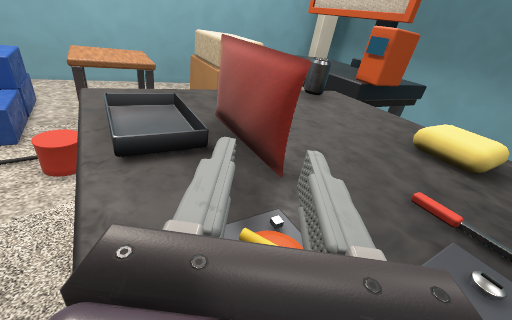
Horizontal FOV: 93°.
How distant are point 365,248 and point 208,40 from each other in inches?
121.09

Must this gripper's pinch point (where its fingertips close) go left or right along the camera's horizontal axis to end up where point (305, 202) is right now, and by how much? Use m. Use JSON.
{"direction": "right", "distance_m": 0.019}

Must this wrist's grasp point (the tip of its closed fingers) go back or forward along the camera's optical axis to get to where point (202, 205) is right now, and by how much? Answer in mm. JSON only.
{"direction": "back", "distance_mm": 64}

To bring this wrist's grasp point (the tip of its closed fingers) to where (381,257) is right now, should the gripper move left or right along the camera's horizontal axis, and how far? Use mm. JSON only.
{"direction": "right", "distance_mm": 34}

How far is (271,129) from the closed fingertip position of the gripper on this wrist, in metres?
0.230

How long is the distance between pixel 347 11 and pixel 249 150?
6.992 feet

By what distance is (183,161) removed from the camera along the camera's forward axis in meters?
0.391

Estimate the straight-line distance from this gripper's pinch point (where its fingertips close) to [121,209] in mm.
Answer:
215

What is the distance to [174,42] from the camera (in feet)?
12.130

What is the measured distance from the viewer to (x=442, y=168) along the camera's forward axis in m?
0.527

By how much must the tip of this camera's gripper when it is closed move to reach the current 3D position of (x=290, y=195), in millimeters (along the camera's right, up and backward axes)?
(43, -50, -203)

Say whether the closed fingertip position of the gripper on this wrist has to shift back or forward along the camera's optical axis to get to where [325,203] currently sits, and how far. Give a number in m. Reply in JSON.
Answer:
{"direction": "back", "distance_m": 0.050}

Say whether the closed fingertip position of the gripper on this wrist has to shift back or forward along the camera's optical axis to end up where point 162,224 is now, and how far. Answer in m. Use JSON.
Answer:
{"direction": "forward", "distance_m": 0.118}

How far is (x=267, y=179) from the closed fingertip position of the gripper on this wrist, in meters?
0.232

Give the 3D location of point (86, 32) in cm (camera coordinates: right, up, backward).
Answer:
(-218.7, 164.5, -312.7)

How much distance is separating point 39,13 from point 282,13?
137.25 inches

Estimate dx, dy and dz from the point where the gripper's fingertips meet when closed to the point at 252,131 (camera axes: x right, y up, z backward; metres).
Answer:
(-0.014, 0.052, -0.269)

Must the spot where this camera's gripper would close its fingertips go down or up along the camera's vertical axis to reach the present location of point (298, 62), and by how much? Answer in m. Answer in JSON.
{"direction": "up", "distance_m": 0.132}

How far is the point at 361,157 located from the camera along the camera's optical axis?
0.511 metres

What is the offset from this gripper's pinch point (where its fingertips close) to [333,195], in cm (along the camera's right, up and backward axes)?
(2.7, -1.4, 4.5)
